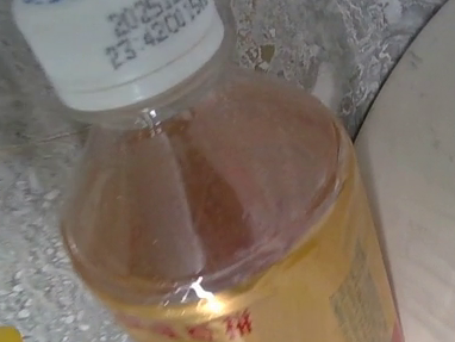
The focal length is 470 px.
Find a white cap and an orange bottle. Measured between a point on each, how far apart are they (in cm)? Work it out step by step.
White cap: at (120, 22), depth ≈ 6.3 cm
Orange bottle: at (218, 224), depth ≈ 8.4 cm
Gap across the image ≈ 3.2 cm
Depth gap = 8.4 - 6.3 = 2.1 cm
Straight-line distance = sqrt(gap across the image^2 + depth gap^2) = sqrt(3.2^2 + 2.1^2) = 3.8 cm
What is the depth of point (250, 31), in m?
0.13
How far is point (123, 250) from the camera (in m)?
0.09
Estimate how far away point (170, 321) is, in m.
0.08
